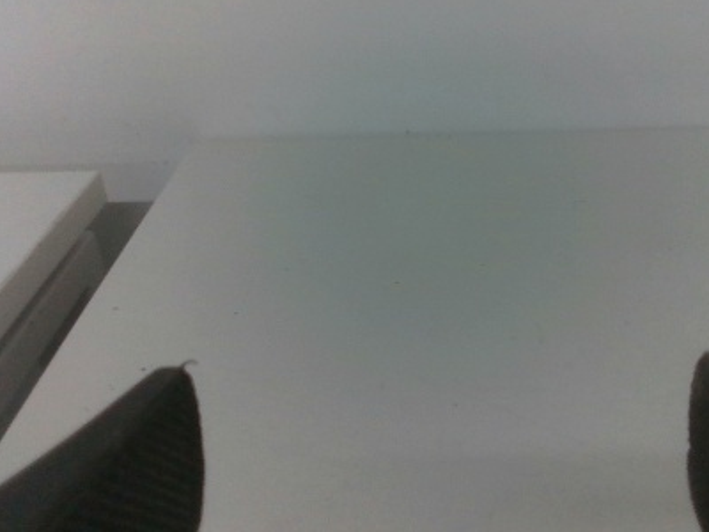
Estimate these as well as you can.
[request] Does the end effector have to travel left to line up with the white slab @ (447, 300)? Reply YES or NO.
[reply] NO
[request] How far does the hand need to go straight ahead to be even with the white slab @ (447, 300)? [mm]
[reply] 290 millimetres
